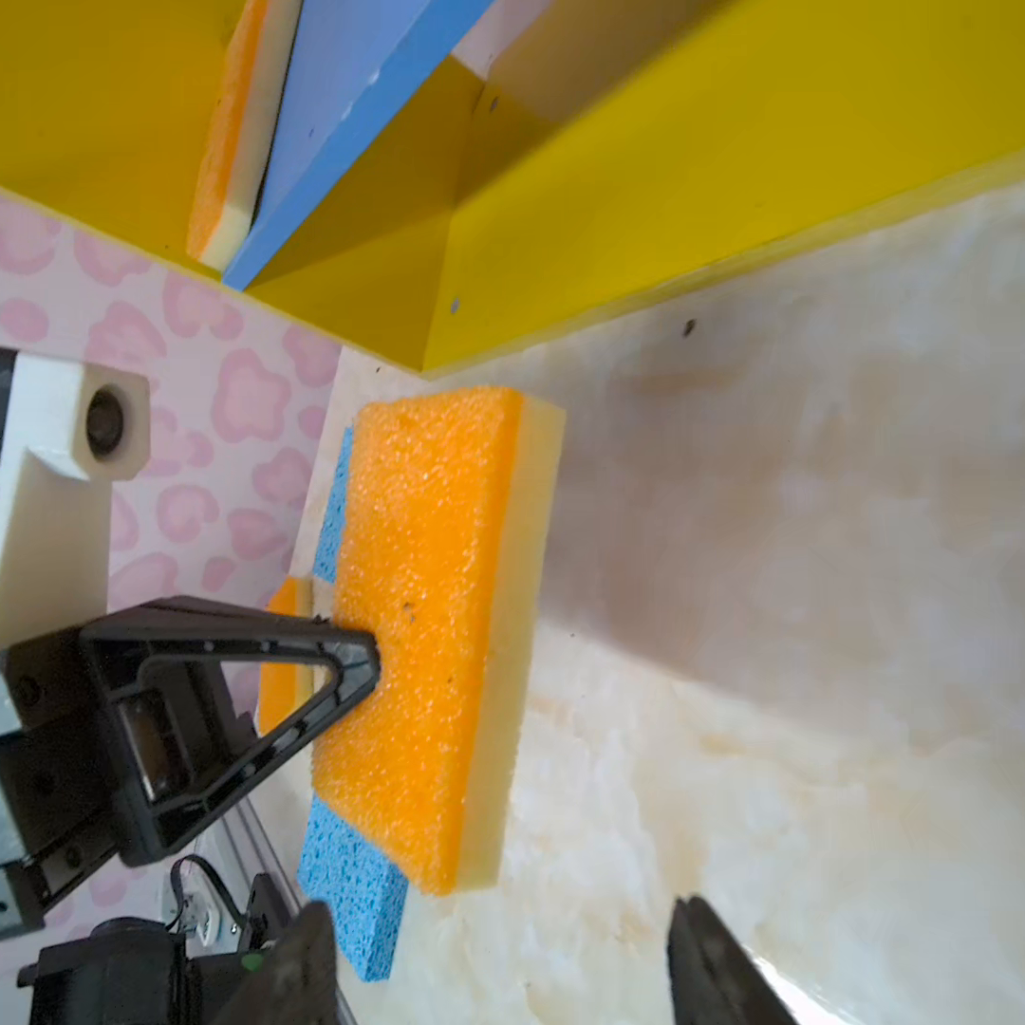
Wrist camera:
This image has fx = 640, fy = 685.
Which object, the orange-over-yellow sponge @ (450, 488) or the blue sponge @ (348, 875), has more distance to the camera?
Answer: The blue sponge is deeper.
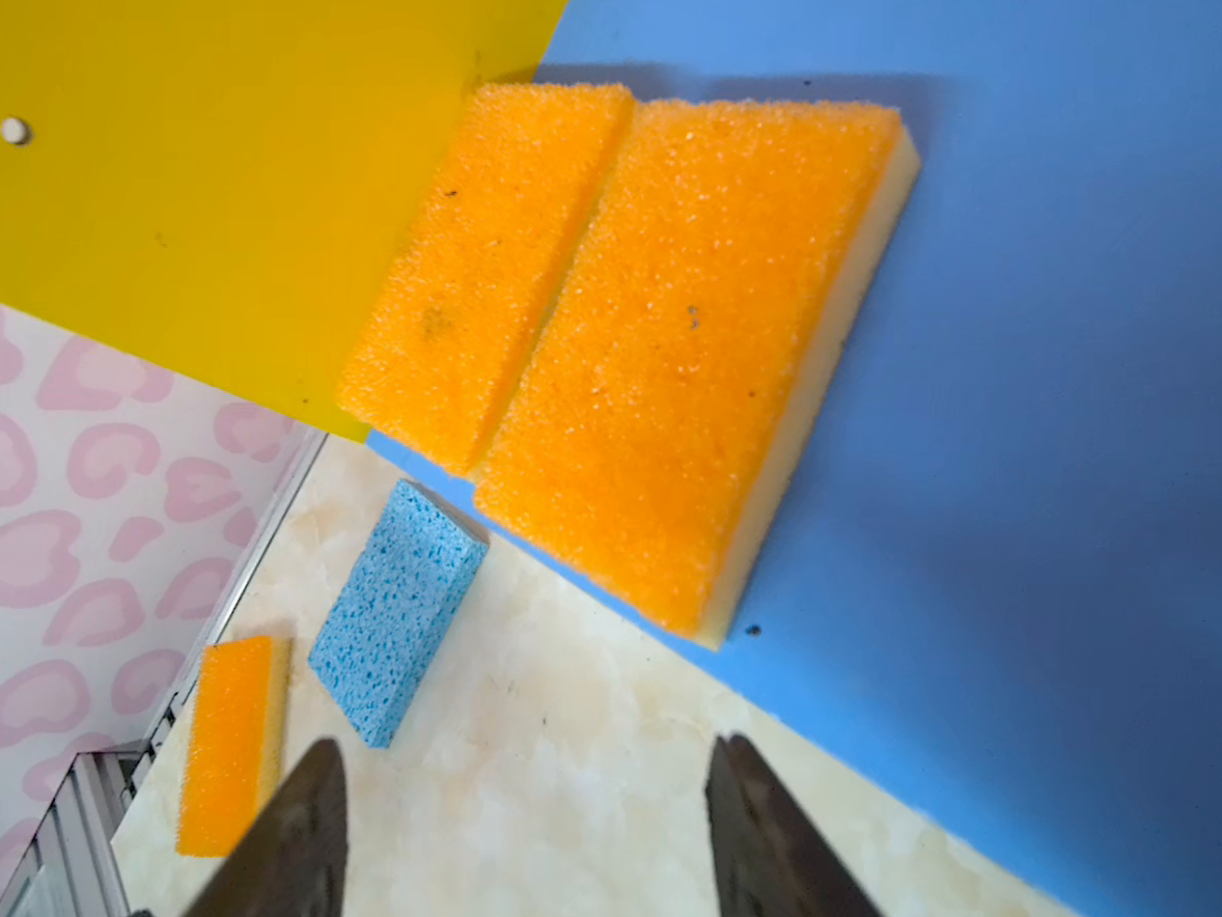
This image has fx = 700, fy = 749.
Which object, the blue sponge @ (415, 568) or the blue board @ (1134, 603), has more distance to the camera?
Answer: The blue sponge is deeper.
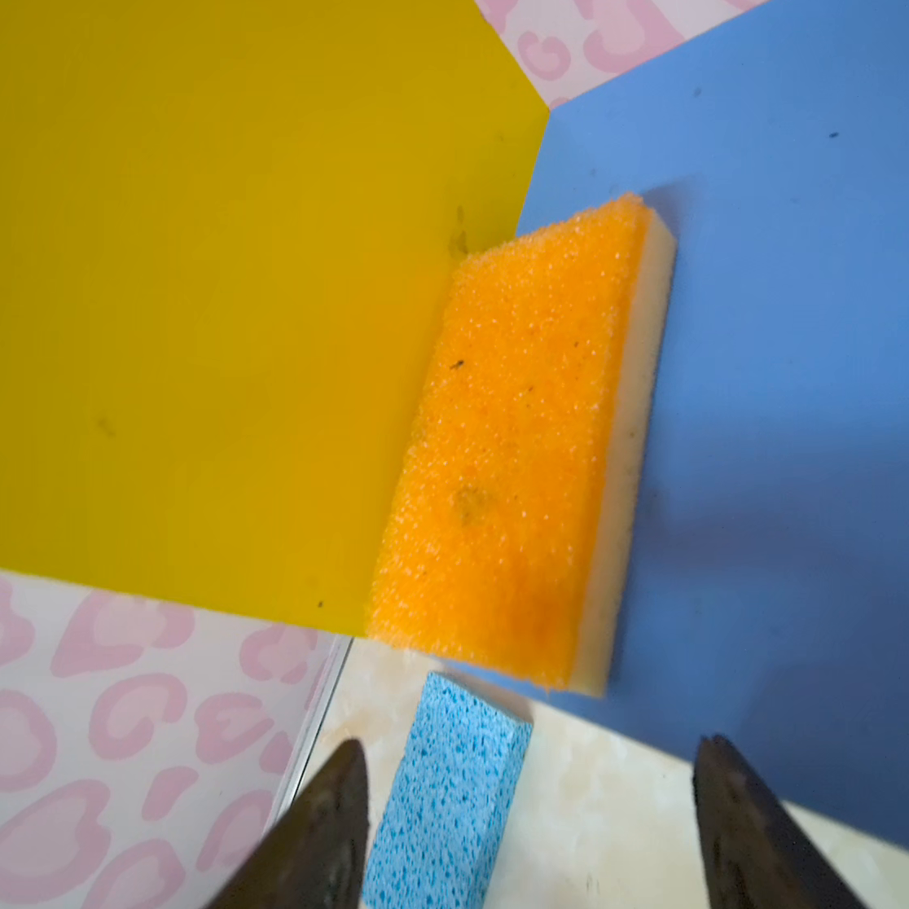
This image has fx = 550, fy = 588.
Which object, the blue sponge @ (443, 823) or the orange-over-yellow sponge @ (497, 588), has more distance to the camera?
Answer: The blue sponge is deeper.
